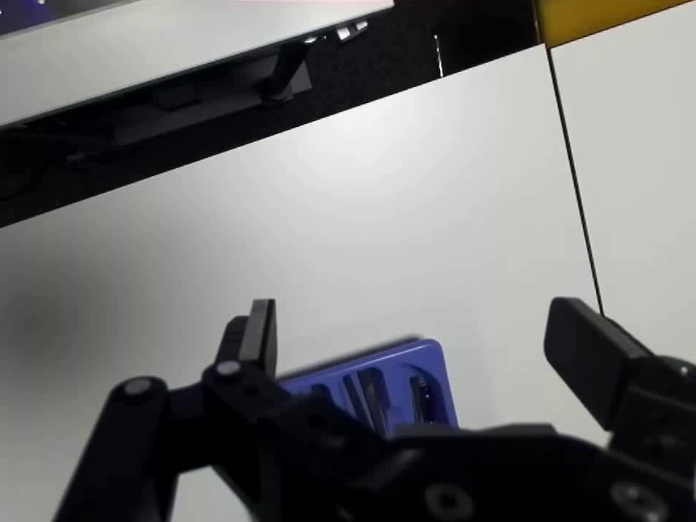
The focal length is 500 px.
Question: What's the distance between the rack at (418, 353) and point (399, 362) in centimetres? Number only.
Answer: 2.6

Question: In three-dimensional space, how far apart are point (611, 174) and point (692, 103) in centimetres? Number only.
Answer: 13.7

Question: Give an estimate of the distance between point (527, 159) and point (639, 56). (in centimetres) Number only.
Answer: 18.7

Question: Given 140 cm, is the rack at (418, 353) nearer the camera than that?
Answer: Yes.

